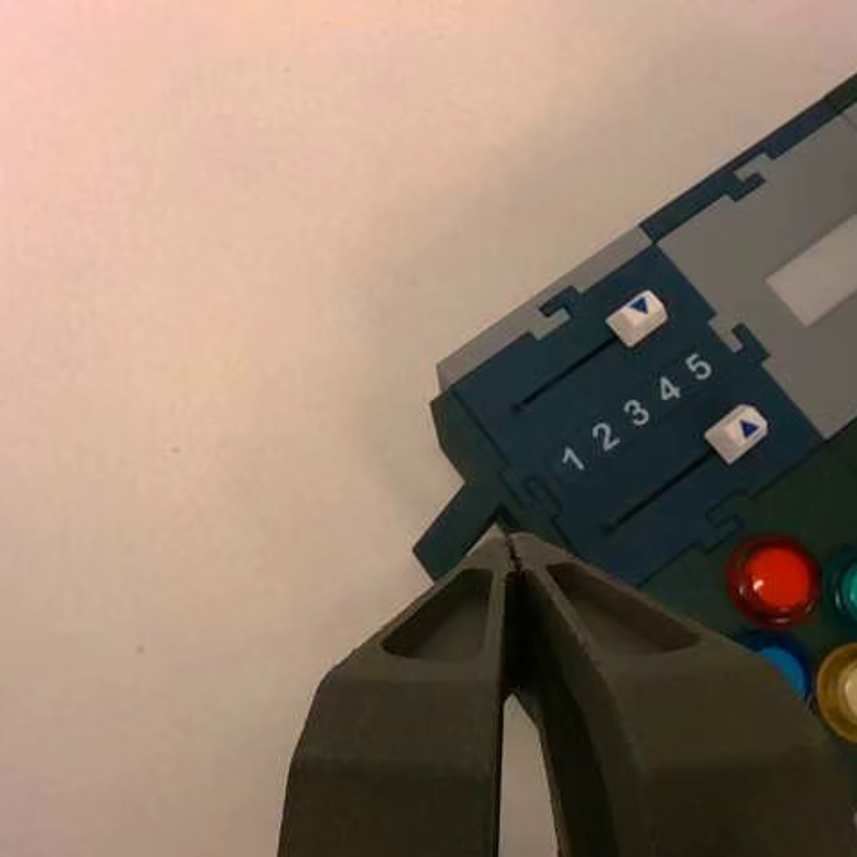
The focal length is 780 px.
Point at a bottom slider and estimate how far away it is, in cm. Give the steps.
Position in the image: (738, 434)
Endpoints: (716, 450), (761, 413)
Size in pixels = sqrt((761 - 716)^2 + (450 - 413)^2) = 58 px
Physical size ≈ 2.0 cm
Depth = focal length * physical size / size in pixels = 780 * 2.0 / 58 = 26.9 cm
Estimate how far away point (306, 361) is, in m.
0.39
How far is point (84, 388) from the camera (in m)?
0.39
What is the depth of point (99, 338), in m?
0.39
